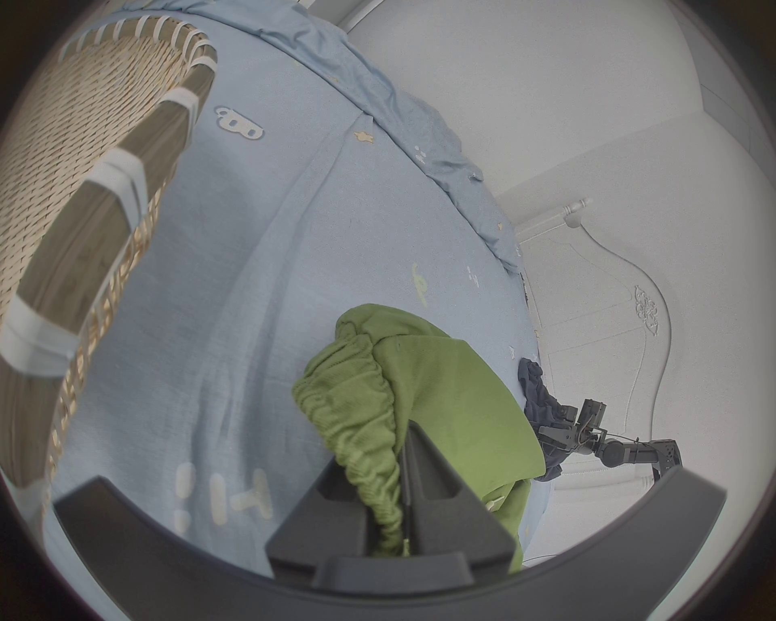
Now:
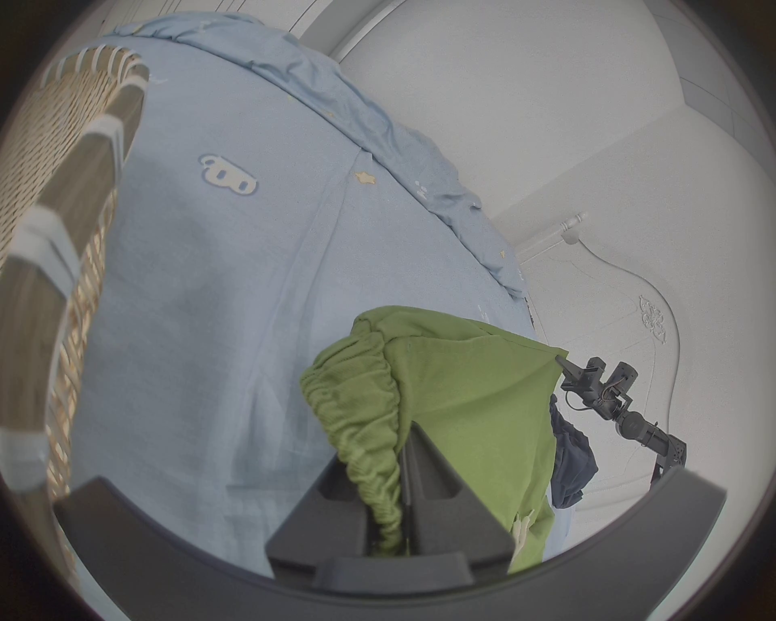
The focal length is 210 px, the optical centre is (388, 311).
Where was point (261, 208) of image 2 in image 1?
[266, 150]
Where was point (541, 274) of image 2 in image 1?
[540, 255]
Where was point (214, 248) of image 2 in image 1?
[224, 176]
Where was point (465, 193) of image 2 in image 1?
[466, 163]
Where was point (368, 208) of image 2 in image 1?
[364, 163]
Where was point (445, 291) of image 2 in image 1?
[434, 246]
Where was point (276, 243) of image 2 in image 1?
[277, 178]
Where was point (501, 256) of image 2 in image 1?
[498, 229]
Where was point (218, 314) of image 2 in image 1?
[223, 223]
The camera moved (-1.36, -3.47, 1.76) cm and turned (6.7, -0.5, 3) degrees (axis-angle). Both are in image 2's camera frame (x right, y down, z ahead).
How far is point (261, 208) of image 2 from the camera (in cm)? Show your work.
Match in image 1: (266, 150)
Lens distortion: too large to triangulate
Depth by eye: about 12.4 cm
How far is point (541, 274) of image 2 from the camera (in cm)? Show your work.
Match in image 1: (540, 255)
Lens distortion: too large to triangulate
Depth by eye: about 100.5 cm
